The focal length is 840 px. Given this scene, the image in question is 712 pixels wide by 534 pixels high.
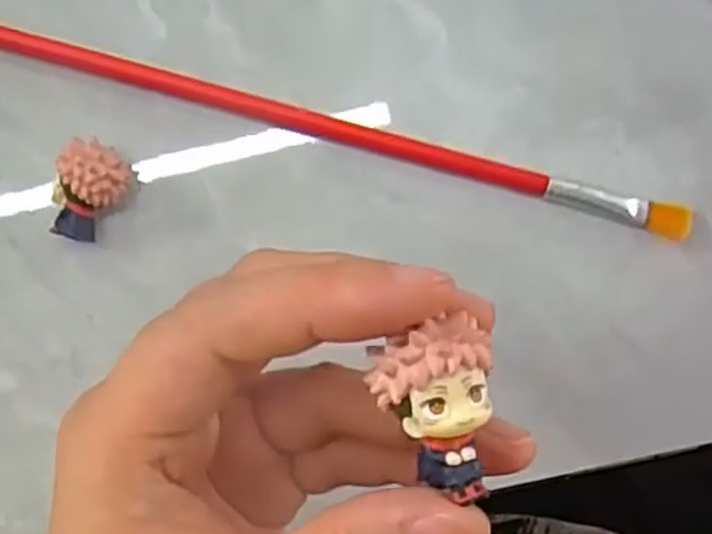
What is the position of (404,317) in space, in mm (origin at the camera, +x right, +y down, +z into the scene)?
(7, 8, 131)

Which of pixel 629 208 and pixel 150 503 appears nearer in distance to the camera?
pixel 150 503

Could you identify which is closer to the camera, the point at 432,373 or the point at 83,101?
the point at 432,373

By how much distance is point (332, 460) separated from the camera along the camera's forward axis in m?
0.174

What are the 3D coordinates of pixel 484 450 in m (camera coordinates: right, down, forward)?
(0.023, 0.034, 0.151)

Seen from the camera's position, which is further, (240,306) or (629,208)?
(629,208)

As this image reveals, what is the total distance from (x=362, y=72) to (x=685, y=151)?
101 mm

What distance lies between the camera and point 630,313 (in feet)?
0.872

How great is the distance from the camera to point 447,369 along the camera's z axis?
0.438 feet

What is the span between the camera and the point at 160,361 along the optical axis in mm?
136

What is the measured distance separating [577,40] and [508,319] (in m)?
0.085

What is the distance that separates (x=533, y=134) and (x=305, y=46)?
75mm

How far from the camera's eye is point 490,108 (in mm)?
268

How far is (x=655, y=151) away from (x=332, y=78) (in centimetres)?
10.1

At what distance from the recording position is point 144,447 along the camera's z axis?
13.8 cm

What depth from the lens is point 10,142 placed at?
25.9cm

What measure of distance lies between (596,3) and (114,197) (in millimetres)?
153

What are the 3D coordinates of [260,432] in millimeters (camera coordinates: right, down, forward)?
(-20, 34, 167)

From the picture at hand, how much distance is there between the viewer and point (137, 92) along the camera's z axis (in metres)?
0.262

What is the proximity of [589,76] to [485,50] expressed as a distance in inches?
1.26

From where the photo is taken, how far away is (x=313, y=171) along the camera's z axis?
0.258m
